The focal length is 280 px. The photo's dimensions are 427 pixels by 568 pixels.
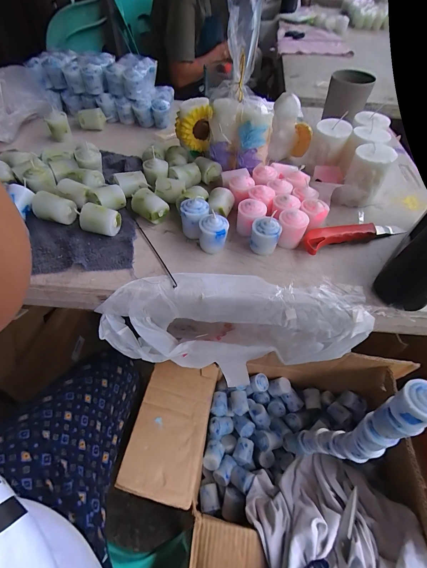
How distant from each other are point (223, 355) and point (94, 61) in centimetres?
63.0

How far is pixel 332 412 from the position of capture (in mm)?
630

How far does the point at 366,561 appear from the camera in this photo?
388mm

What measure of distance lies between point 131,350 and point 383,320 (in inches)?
13.39

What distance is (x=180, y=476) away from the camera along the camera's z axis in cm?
47.2

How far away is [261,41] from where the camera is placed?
1292mm

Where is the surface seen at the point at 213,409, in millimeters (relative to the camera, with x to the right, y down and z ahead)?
(0, 276, 621)

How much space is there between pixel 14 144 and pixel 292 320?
1.995ft

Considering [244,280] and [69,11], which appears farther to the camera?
[69,11]

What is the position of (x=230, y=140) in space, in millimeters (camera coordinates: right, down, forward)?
(28, -228, 448)

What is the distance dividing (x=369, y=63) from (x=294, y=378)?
105.4 cm

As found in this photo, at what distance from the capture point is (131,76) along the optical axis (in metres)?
0.542

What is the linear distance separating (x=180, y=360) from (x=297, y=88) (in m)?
0.781

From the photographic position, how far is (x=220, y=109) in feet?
1.408

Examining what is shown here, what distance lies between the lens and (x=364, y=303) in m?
0.341

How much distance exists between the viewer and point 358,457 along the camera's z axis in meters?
0.382

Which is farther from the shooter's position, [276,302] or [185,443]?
[185,443]

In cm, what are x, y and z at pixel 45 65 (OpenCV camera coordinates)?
(-32.4, -42.2, 54.3)

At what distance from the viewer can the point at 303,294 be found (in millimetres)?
340

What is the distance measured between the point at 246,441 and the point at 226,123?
23.56 inches

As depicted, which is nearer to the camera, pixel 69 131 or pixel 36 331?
pixel 69 131

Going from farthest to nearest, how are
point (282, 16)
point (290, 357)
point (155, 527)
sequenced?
point (282, 16)
point (155, 527)
point (290, 357)

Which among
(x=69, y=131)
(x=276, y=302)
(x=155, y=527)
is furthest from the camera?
(x=155, y=527)
